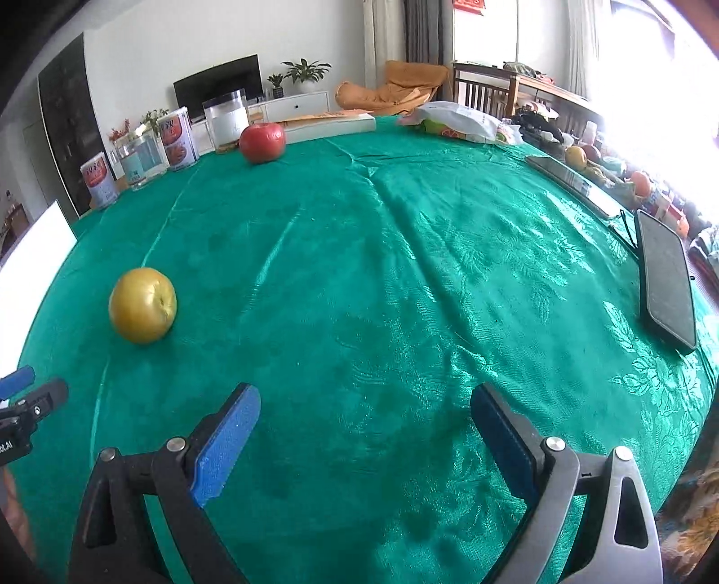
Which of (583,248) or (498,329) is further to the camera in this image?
(583,248)

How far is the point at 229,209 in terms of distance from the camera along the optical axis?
0.805 feet

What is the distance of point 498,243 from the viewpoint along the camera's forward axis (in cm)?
18.6

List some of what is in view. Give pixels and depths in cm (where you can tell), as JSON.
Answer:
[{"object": "phone", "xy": [665, 283]}, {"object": "tablet", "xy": [575, 184], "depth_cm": 26.3}, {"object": "yellow round fruit", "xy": [143, 304], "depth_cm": 12.1}, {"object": "snack bag", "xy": [459, 121], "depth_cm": 34.2}, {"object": "red apple", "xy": [262, 143], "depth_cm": 29.8}]

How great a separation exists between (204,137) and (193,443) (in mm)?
2870

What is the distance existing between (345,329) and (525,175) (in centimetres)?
31.3

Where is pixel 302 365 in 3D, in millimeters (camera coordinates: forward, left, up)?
(132, 30, -27)

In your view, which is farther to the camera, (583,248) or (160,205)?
(160,205)

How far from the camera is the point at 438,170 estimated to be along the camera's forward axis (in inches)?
10.80

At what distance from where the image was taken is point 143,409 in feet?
0.37

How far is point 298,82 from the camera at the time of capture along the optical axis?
1871 mm

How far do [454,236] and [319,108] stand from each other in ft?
8.83

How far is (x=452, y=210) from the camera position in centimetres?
21.7

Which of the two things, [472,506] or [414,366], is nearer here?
[472,506]

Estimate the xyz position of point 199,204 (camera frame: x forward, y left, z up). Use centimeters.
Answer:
(26.5, 19.0, 12.3)

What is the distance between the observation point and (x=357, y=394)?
0.398 ft

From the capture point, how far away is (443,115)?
0.34m

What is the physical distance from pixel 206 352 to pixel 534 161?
44.7 centimetres
